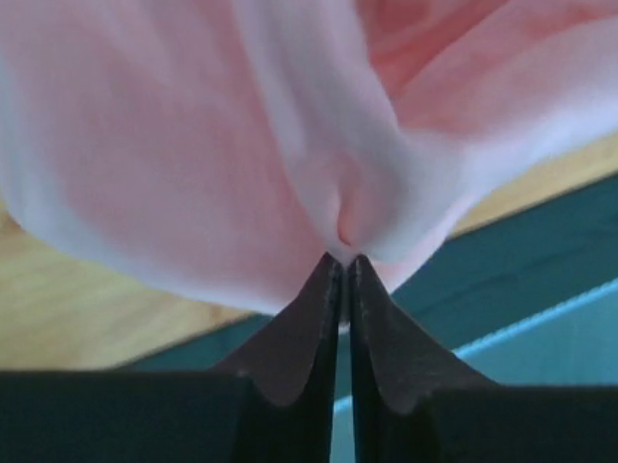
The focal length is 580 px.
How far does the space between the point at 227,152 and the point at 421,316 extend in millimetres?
216

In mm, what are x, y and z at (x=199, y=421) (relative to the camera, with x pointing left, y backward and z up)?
(6, -33, -10)

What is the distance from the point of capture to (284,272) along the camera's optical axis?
276mm

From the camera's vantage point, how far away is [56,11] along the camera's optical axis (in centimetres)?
21.7

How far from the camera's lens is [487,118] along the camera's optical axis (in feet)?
0.71

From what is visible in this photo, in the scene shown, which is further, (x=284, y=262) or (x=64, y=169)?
(x=284, y=262)

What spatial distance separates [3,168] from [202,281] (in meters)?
0.10

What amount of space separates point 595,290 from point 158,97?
387 millimetres

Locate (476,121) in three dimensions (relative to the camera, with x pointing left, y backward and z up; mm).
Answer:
(-65, -218, 43)

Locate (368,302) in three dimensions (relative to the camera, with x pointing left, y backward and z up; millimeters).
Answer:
(-11, -109, -13)

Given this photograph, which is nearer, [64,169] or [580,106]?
[580,106]

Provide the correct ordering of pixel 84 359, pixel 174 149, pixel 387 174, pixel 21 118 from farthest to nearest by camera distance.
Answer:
pixel 84 359, pixel 174 149, pixel 21 118, pixel 387 174

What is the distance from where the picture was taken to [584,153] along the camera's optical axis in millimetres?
367

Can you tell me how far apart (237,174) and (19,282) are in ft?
0.42

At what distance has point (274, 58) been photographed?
22.3 centimetres

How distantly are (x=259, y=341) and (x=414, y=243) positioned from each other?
0.13 meters

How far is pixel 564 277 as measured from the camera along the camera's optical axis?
17.25 inches

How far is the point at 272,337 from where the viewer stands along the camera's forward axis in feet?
0.30

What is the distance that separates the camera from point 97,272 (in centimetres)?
30.7

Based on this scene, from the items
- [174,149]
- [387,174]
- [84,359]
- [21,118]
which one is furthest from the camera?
[84,359]

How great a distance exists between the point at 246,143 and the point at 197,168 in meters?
0.02

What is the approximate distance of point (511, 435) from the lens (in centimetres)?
3.1

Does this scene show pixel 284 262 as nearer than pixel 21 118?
No
